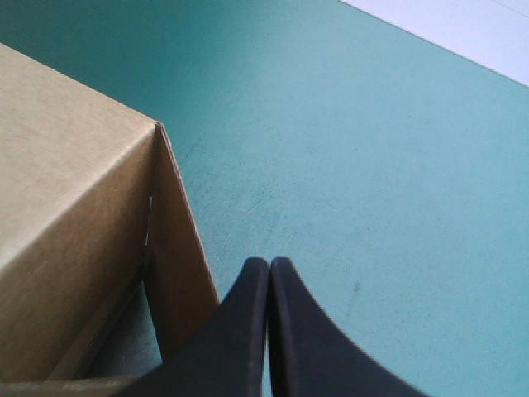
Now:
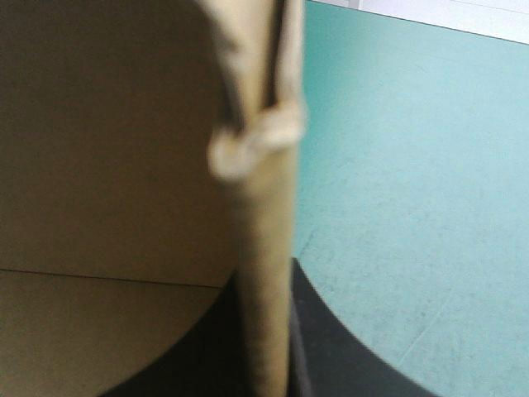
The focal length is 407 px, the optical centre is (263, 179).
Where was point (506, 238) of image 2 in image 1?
[324, 152]
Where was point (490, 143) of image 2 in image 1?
[332, 89]
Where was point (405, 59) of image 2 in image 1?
[289, 15]
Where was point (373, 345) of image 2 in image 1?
[228, 207]
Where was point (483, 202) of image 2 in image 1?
[316, 128]
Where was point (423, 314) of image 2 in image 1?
[263, 192]
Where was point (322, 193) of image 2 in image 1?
[211, 110]
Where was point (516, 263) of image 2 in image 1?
[325, 167]
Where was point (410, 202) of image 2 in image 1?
[270, 123]
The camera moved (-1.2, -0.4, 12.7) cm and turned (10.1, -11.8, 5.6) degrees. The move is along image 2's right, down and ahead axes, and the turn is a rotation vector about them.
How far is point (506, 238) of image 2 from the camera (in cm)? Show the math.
Match in image 1: (324, 152)
Lens distortion: small
Without the rotation = (324, 152) rotated by (-10.1, 11.8, -5.6) degrees = (415, 214)
Shift in x = 415 − 506 = -91 px
Pixels from centre = 415 − 263 = 152 px
Depth = (focal length × move right − pixels from centre × move ahead) ÷ shift = (407 × (-1.2) − 152 × 12.7) ÷ (-91) = (-488.4 − 1930.4) ÷ (-91) = -2418.8 ÷ (-91) = 26.6 cm
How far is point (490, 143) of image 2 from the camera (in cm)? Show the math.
Match in image 1: (332, 89)
Lens distortion: small
Without the rotation = (332, 89) rotated by (-10.1, 11.8, -5.6) degrees = (414, 149)
Shift in x = 414 − 490 = -76 px
Pixels from centre = 414 − 263 = 151 px
Depth = (focal length × move right − pixels from centre × move ahead) ÷ shift = (407 × (-1.2) − 151 × 12.7) ÷ (-76) = (-488.4 − 1917.7) ÷ (-76) = -2406.1 ÷ (-76) = 31.7 cm
